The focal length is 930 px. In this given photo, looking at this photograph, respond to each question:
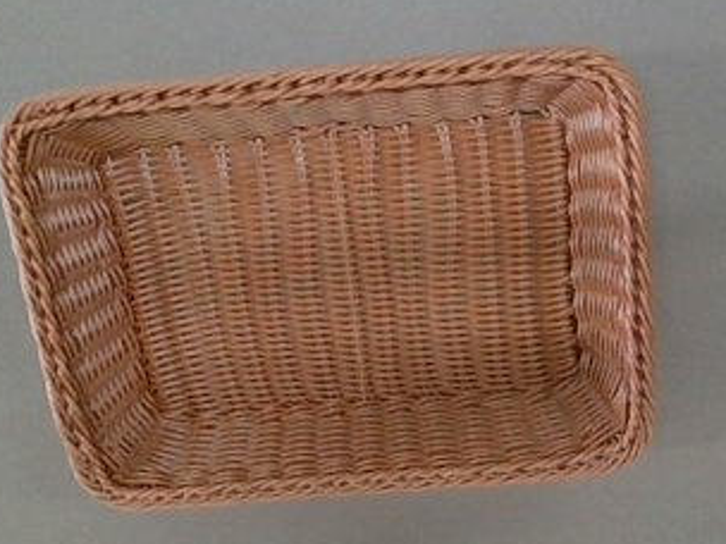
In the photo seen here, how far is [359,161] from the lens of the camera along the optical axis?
55.0 centimetres

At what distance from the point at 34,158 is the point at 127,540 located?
26.8cm

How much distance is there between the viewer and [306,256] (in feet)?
1.865

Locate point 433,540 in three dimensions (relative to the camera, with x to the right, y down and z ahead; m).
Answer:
(0.047, 0.179, 0.609)

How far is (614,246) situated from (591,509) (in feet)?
0.644

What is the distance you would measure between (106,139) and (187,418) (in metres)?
0.182

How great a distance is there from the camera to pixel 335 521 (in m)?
0.613

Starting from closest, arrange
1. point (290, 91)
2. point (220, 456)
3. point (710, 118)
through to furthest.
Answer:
point (290, 91) → point (710, 118) → point (220, 456)

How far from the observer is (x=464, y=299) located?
22.14 inches

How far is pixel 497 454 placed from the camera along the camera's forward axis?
20.76 inches

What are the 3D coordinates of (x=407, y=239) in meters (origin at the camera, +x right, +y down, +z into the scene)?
(0.027, -0.019, 0.558)

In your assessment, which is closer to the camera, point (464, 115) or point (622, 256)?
point (622, 256)

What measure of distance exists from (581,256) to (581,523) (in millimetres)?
186

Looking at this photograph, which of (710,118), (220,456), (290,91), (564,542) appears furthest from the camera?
(564,542)

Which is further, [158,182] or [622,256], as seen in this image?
[158,182]

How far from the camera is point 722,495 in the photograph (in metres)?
0.582

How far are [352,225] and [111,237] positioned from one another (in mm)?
145

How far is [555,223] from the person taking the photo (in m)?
0.548

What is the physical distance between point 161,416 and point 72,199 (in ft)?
0.492

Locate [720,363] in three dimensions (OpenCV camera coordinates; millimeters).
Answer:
(224, 58, 561)

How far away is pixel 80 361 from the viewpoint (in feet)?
1.799

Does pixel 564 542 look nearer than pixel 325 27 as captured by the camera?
No

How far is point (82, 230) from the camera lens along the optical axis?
1.813 feet
